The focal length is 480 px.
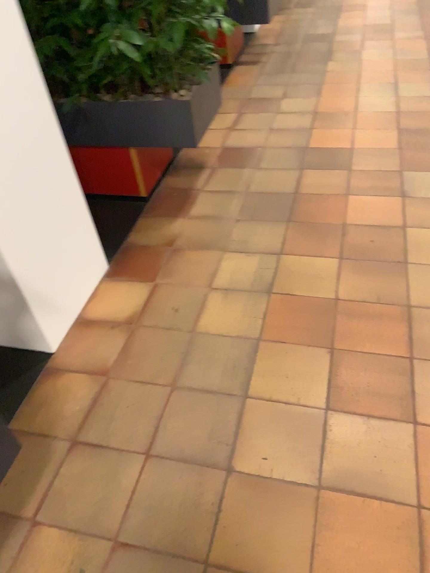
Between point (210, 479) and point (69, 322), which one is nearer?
point (210, 479)

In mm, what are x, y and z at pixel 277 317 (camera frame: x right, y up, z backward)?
(239, -140, -1785)

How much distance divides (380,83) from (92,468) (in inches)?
126

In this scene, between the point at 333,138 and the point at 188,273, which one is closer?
the point at 188,273

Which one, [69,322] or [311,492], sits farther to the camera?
[69,322]

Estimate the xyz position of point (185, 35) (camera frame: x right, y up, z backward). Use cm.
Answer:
(-13, 110, -213)

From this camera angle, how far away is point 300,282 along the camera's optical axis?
1923 millimetres

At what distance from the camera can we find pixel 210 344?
173 centimetres

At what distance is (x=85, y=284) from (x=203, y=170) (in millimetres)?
1100

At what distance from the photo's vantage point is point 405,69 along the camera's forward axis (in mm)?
3547

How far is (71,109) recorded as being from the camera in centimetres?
214

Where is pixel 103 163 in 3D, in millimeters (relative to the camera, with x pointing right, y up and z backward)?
(-570, 601, -2449)

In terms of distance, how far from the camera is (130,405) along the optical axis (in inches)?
61.6

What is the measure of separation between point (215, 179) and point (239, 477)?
66.4 inches

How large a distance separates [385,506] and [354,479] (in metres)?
0.10

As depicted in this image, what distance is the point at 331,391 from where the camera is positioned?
1.52 m

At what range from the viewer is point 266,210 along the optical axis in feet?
7.68

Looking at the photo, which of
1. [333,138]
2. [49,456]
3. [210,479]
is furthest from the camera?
[333,138]

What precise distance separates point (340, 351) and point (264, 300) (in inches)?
14.6

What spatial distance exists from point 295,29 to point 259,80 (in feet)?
4.54

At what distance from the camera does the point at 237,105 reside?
338cm

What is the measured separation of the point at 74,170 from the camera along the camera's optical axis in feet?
7.77

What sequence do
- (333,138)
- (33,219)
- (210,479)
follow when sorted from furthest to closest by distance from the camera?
(333,138) > (33,219) > (210,479)
